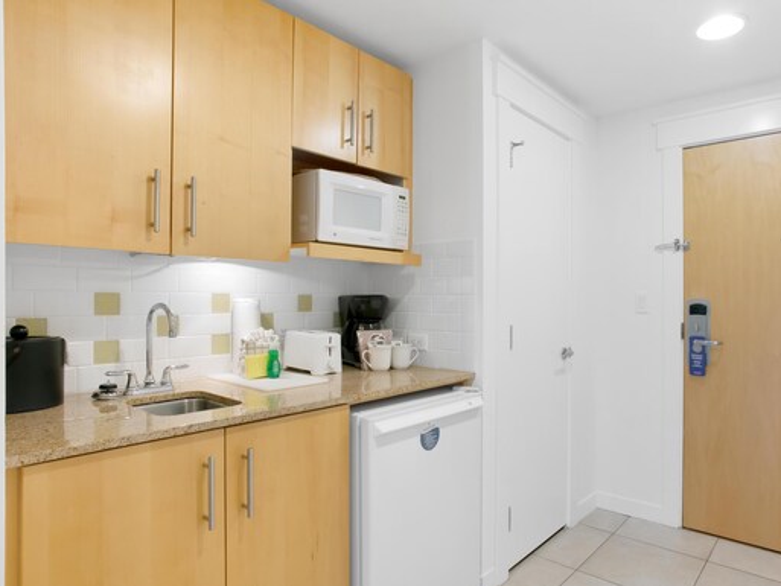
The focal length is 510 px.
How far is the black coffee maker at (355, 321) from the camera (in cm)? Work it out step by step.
Endpoints: (358, 294), (358, 367)
Physical size ≈ 34.4 cm
Size in pixels = 367 − 294 = 73 px
Distance = focal length × physical size / size in pixels = 510 × 34.4 / 73 = 240.3 cm
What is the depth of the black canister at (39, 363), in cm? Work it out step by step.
Endpoints: (20, 324), (20, 413)
Physical size ≈ 24.8 cm
Size in pixels = 413 − 324 = 89 px
Distance = focal length × physical size / size in pixels = 510 × 24.8 / 89 = 142.1 cm
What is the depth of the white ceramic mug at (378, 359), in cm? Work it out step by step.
Endpoints: (363, 356), (392, 356)
Physical size ≈ 12.5 cm
Size in pixels = 392 − 363 = 29 px
Distance = focal length × physical size / size in pixels = 510 × 12.5 / 29 = 219.8 cm
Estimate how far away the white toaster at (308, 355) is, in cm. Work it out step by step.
Endpoints: (282, 353), (341, 353)
Physical size ≈ 24.3 cm
Size in pixels = 341 − 282 = 59 px
Distance = focal length × physical size / size in pixels = 510 × 24.3 / 59 = 210.1 cm
